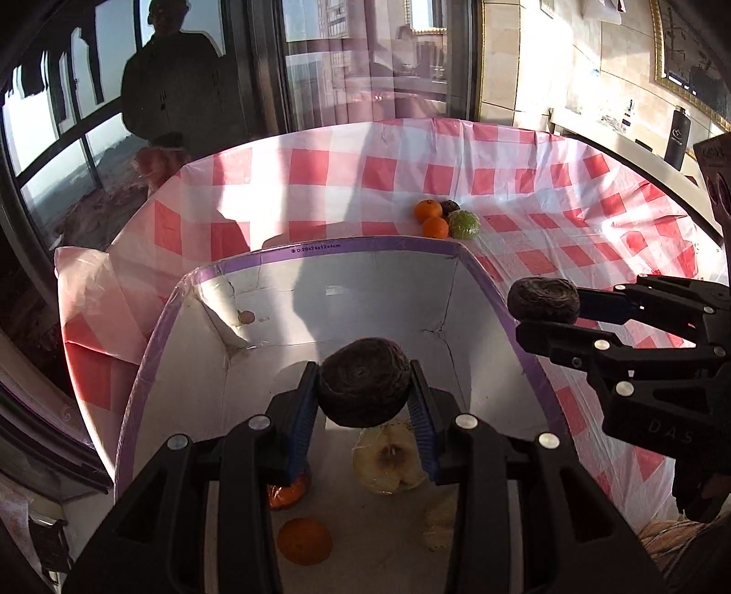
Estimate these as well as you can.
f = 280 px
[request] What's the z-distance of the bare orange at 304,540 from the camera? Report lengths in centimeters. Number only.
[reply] 14.3
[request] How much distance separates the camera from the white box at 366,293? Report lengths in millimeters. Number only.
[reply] 261
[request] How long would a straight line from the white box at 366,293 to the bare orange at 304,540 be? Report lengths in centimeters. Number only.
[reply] 21.8
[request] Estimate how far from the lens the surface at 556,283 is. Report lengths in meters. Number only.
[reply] 0.128
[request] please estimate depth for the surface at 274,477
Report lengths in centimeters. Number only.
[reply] 6.3
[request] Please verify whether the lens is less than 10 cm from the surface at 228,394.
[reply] no
